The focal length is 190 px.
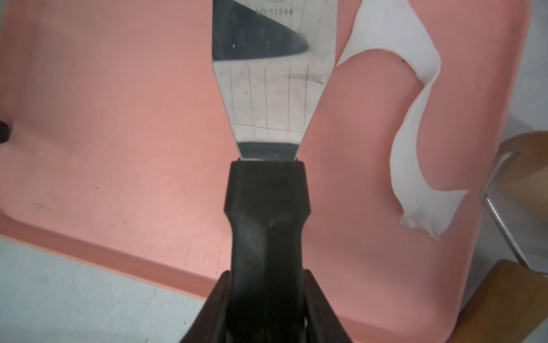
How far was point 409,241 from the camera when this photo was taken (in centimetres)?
14.8

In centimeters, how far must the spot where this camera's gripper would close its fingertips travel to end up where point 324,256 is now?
7.1

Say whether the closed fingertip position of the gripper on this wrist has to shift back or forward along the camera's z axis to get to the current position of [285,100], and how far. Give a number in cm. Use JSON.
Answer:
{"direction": "back", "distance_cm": 1.8}

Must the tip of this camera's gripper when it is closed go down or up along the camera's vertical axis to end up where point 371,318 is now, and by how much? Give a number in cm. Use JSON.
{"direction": "down", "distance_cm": 5.6}

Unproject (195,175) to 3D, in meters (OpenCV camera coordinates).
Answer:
(-0.057, 0.003, 0.152)

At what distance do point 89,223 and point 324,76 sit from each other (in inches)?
7.81

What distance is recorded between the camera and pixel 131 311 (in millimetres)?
155

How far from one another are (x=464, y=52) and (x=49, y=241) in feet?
1.163

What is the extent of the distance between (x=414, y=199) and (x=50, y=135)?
29.2 centimetres

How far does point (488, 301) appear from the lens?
0.134 m

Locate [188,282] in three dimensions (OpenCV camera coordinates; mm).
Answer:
(-61, 80, 148)

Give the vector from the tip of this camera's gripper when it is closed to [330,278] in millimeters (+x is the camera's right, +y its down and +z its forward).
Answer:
(49, 28, 55)

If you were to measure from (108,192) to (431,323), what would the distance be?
0.886 feet

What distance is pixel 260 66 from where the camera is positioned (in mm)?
74

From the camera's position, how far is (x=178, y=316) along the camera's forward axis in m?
0.154

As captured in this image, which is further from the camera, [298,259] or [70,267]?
[70,267]

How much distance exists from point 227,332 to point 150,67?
0.574 feet

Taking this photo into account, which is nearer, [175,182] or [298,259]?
[298,259]

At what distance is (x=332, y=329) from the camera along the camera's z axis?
0.200ft

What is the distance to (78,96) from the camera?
0.155 metres

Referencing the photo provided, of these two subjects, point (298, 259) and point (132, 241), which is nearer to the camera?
point (298, 259)

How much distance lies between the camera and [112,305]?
156 mm

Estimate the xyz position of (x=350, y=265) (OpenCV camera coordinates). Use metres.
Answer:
(0.065, 0.068, 0.149)

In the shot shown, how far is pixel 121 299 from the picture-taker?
0.156 meters

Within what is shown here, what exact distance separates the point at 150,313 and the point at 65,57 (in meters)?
0.206
